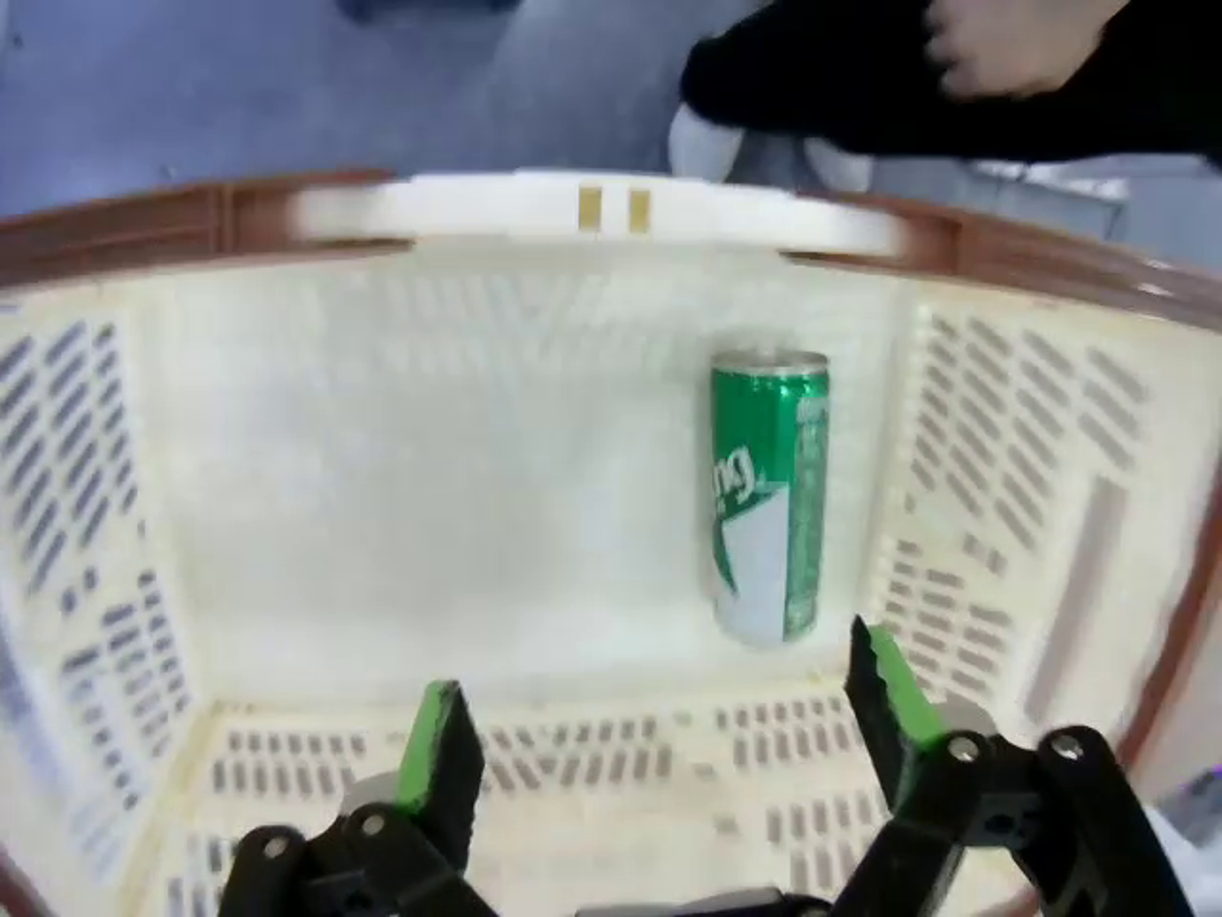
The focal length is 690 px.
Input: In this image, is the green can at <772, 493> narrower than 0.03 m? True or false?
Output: false
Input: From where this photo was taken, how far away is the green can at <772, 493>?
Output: around 0.290 m
